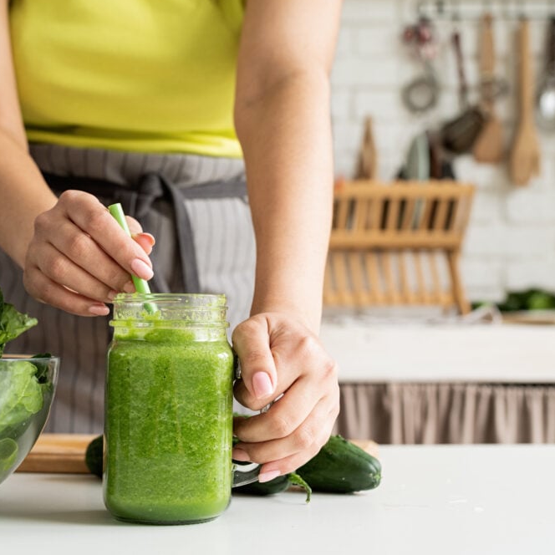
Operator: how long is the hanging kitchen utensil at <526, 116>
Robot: Approx. 0.27 m.
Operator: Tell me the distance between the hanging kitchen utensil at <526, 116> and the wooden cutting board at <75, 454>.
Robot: Approx. 1.53 m.
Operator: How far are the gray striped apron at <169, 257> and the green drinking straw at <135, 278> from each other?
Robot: Approx. 0.41 m.
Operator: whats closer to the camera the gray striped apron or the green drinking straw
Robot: The green drinking straw.
